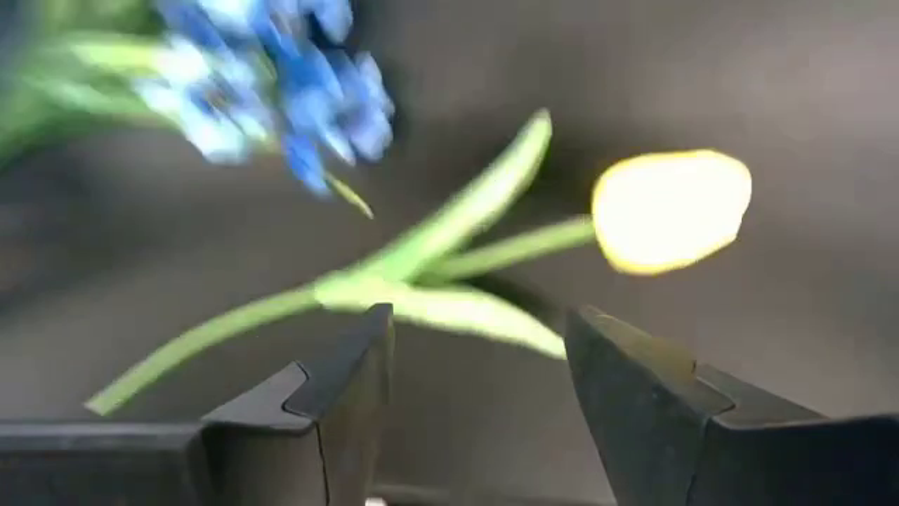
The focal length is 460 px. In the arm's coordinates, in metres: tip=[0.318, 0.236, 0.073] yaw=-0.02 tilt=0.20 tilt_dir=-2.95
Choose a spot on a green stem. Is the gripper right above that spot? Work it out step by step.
Green stem: pixel (554, 238)
Going straight down, the gripper lands at: (515, 218)
Error right in the picture ~ 0.016 m
Error up in the picture ~ -0.007 m
Picture right, in the arm's axes = (cos(yaw), sin(yaw)) = (cos(-0.02), sin(-0.02)) = (1.000, -0.020)
Picture up, in the arm's axes = (-sin(yaw), cos(yaw)) = (0.020, 1.000)
Move = error right * picture right + error up * picture up = 0.016 * (1.000, -0.020) + (-0.007) * (0.020, 1.000) = (0.016, -0.007) m
Goal = tip + move = (0.318, 0.236) + (0.016, -0.007) = (0.334, 0.229) m
Distance to move = sqrt(0.016**2 + (-0.007)**2) = 0.017 m
Lined up (within 0.02 m)? 0.017 < 0.02, so yes
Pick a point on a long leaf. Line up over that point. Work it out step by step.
Long leaf: pixel (479, 204)
Going straight down, the gripper lands at: (515, 218)
Error right in the picture ~ -0.013 m
Error up in the picture ~ 0.009 m
Picture right, in the arm's axes = (cos(yaw), sin(yaw)) = (cos(-0.02), sin(-0.02)) = (1.000, -0.020)
Picture up, in the arm's axes = (-sin(yaw), cos(yaw)) = (0.020, 1.000)
Move = error right * picture right + error up * picture up = -0.013 * (1.000, -0.020) + 0.009 * (0.020, 1.000) = (-0.013, 0.009) m
Goal = tip + move = (0.318, 0.236) + (-0.013, 0.009) = (0.305, 0.245) m
Distance to move = sqrt((-0.013)**2 + 0.009**2) = 0.016 m
Lined up already (within 0.02 m)? 0.016 < 0.02, so yes
